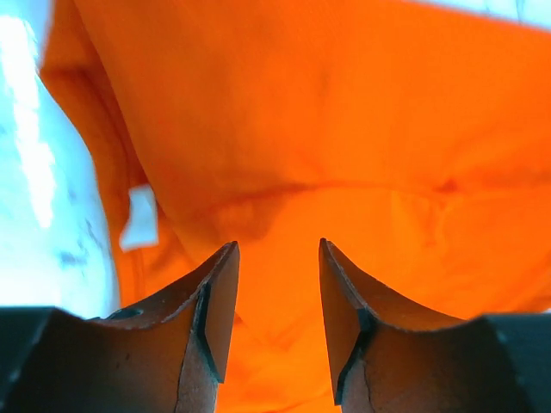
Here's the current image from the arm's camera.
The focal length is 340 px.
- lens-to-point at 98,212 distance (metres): 0.142
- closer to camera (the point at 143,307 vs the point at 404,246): point at 143,307
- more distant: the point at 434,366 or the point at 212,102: point at 212,102
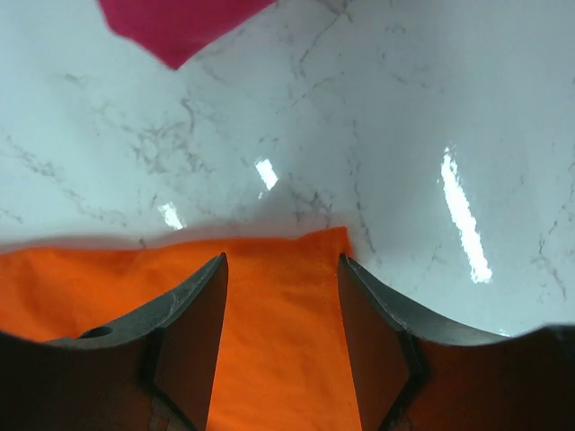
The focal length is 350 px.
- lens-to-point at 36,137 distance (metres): 0.179
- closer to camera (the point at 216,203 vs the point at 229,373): point at 216,203
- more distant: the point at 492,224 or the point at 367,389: point at 492,224
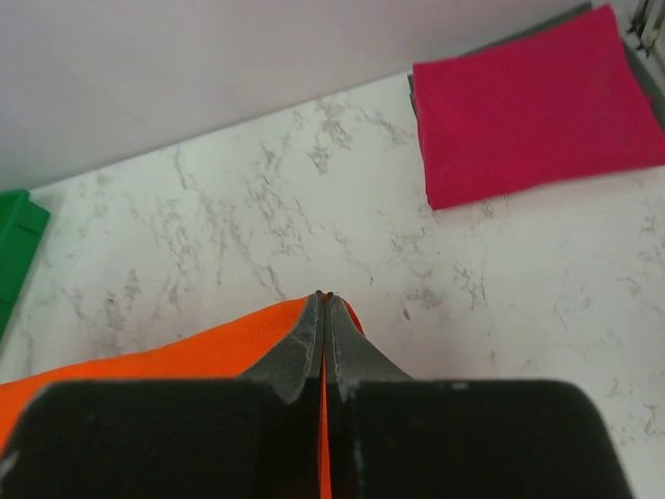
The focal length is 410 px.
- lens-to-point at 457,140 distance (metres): 0.448
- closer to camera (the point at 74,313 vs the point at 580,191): point at 580,191
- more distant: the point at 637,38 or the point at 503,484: point at 637,38
